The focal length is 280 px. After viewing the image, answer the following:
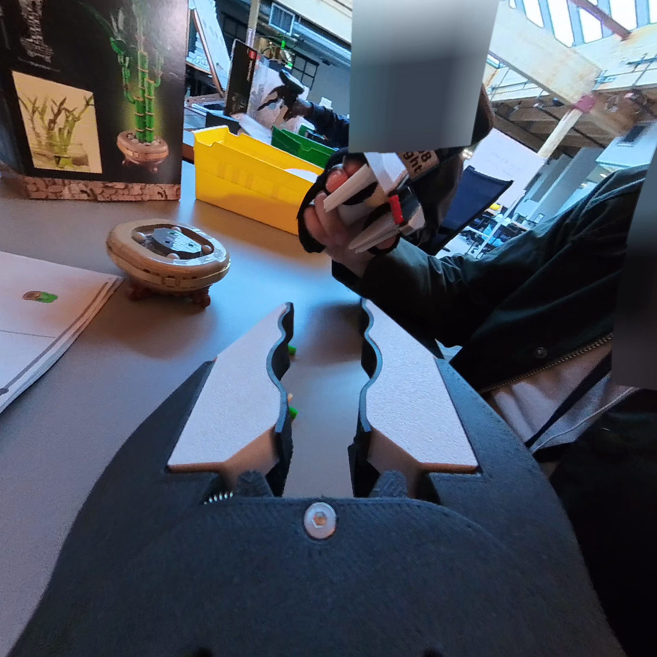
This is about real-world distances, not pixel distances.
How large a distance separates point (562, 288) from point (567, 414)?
138 millimetres

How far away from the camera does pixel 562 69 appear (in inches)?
169.08

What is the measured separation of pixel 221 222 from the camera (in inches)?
18.30

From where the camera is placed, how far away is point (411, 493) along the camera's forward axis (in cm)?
6.7

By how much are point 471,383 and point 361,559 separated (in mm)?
390

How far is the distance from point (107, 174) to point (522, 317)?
55.3cm

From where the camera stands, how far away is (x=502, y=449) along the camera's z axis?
65 millimetres

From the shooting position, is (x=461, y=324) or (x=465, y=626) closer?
(x=465, y=626)

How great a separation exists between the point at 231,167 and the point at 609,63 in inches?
265.09

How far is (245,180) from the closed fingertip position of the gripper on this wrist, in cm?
42.5

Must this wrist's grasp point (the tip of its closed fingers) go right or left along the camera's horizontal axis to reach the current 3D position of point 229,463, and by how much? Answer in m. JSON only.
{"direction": "left", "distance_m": 0.022}

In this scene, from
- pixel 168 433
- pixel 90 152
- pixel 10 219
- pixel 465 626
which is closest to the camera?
pixel 465 626

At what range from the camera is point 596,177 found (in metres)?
4.927

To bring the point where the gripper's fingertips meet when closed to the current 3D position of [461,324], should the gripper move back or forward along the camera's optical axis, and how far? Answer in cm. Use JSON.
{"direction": "forward", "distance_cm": 25.5}

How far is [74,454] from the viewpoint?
157 millimetres

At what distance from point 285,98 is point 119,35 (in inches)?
40.44

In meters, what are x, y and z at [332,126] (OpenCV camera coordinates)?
(0.017, -0.880, 1.202)

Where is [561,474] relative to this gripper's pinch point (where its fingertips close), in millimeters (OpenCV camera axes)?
(196, 137, 79)

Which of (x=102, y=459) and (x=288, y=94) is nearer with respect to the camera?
(x=102, y=459)

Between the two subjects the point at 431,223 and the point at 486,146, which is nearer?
the point at 431,223

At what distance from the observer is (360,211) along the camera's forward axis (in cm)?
24.0

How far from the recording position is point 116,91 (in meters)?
0.324

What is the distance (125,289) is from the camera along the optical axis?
268 millimetres

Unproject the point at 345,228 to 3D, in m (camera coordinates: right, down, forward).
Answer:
(0.015, -0.091, 0.250)

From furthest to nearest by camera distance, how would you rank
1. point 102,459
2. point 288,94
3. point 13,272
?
point 288,94 → point 13,272 → point 102,459

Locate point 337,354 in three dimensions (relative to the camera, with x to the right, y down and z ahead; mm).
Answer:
(10, 30, 314)

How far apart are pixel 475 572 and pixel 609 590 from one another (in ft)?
0.834
